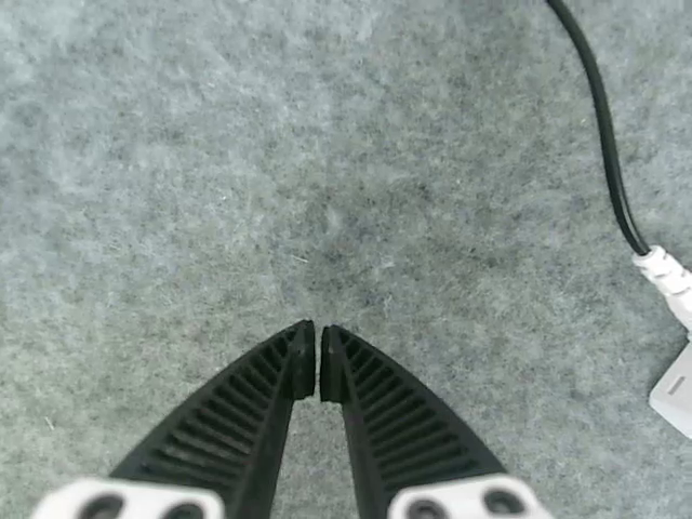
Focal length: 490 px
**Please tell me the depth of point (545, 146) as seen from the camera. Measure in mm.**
149 mm

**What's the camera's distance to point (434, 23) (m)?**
0.145 m

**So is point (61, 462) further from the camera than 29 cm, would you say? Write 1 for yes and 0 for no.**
0

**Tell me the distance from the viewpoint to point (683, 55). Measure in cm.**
14.9 cm

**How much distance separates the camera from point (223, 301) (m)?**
0.146 m

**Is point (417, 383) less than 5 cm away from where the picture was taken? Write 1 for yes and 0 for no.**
0

